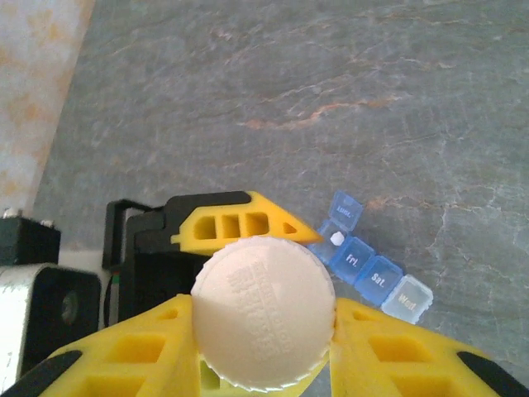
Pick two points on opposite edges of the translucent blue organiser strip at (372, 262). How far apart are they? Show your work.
Physical size ≈ 11.3 cm
Edge pixels: (327, 220), (423, 310)
Size in pixels = √((423 − 327)² + (310 − 220)²) = 132 px
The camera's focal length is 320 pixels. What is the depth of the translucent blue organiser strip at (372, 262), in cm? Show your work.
Distance = focal length × physical size / size in pixels = 320 × 11.3 / 132 = 27.4 cm
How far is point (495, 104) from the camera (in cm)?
27.4
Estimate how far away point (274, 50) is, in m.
0.374
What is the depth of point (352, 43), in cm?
33.3
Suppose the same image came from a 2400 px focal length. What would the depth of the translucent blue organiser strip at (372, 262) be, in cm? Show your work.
Distance = focal length × physical size / size in pixels = 2400 × 11.3 / 132 = 205.5 cm
